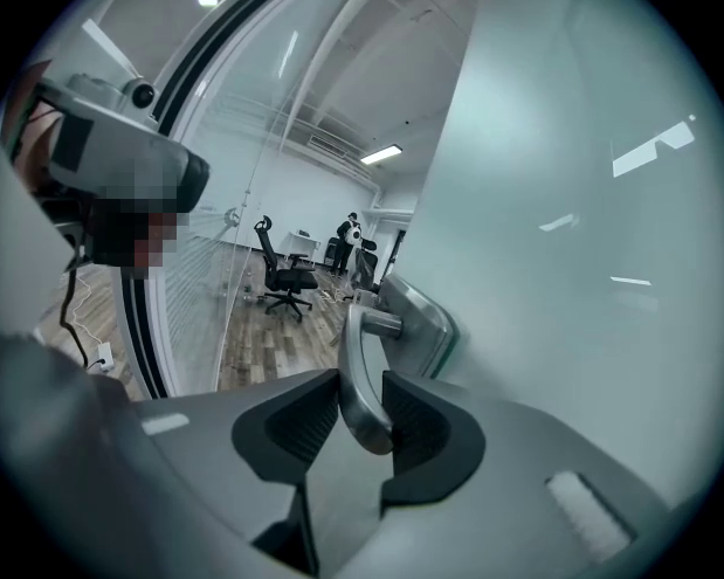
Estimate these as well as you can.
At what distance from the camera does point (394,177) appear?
172.6 inches
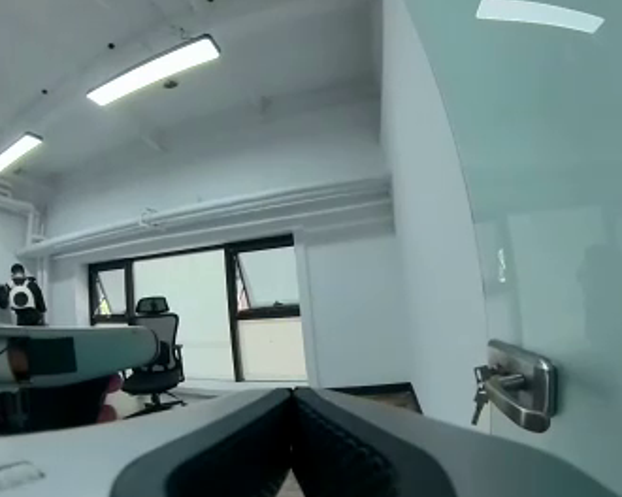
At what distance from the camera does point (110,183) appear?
129.7 inches
